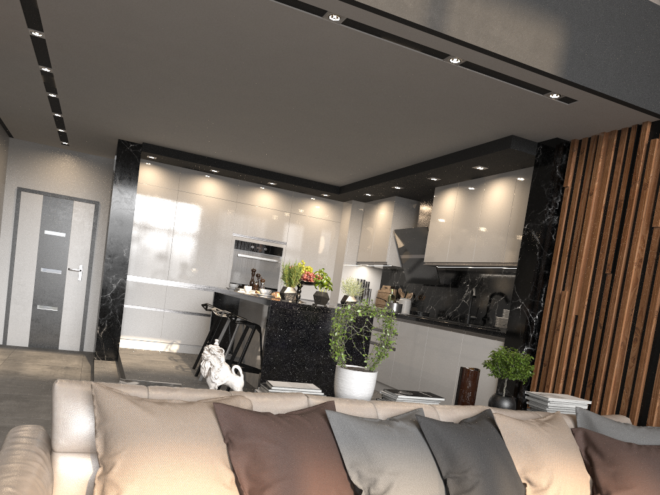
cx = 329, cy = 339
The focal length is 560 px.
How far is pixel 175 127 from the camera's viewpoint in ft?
18.0

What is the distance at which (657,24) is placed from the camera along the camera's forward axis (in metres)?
3.40

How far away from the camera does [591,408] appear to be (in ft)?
12.5

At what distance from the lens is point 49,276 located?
7489 mm

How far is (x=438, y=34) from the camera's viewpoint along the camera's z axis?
288 centimetres

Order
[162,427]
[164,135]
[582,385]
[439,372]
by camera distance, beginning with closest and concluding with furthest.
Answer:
[162,427] < [582,385] < [439,372] < [164,135]

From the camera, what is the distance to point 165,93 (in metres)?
4.46

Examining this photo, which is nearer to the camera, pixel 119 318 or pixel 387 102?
pixel 387 102

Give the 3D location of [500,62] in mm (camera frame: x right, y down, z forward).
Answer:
(937, -1520, 3101)

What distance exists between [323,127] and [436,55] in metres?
1.79

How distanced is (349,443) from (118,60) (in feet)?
10.8

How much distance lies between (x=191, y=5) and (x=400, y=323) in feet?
12.5

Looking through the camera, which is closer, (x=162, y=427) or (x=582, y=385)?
(x=162, y=427)

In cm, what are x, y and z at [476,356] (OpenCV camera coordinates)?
(126, 15, 484)

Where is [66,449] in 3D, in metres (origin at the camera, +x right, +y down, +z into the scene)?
(-0.92, 0.39, 1.97)

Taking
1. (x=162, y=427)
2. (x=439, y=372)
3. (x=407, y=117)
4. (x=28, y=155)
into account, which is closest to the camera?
(x=162, y=427)

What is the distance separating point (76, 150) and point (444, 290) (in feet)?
16.7

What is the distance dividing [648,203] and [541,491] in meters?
2.21

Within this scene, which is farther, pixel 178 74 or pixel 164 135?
pixel 164 135

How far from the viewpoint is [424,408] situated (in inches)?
103

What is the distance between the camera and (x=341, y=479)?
2084mm

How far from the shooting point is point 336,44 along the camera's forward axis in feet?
10.4

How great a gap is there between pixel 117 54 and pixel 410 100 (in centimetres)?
200
